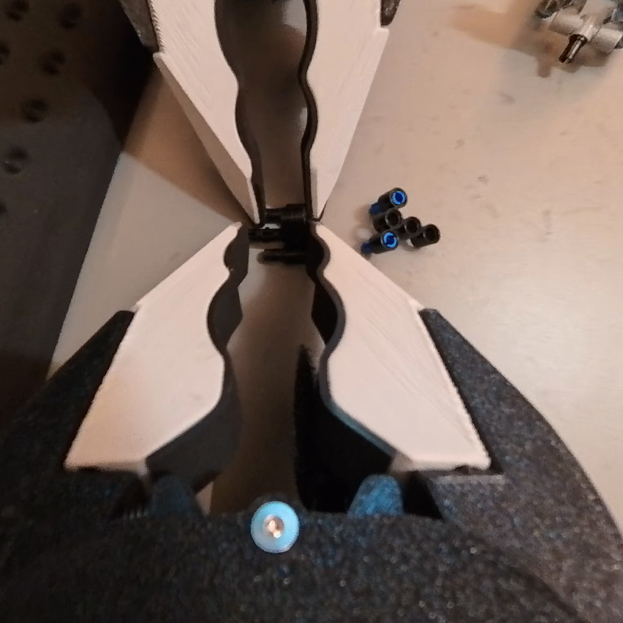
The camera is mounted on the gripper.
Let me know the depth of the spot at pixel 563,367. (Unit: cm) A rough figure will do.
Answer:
15 cm
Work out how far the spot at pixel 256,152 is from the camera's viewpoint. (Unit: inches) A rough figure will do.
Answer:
5 in
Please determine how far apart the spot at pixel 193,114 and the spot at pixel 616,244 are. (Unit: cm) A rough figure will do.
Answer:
16 cm
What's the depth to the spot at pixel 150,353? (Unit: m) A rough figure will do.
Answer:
0.08 m
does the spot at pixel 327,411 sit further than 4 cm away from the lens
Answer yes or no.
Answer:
yes
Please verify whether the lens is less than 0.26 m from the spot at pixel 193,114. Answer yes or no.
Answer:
yes
